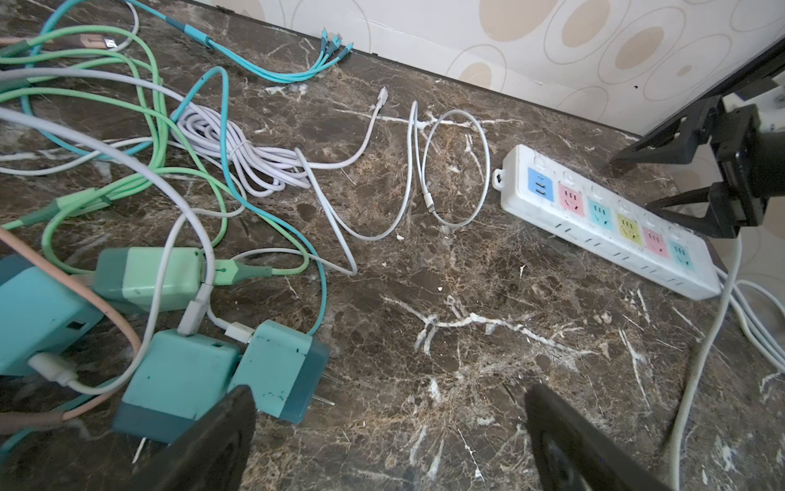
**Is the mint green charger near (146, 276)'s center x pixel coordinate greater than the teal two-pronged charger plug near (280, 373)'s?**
no

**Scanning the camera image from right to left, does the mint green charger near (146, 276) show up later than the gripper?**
yes

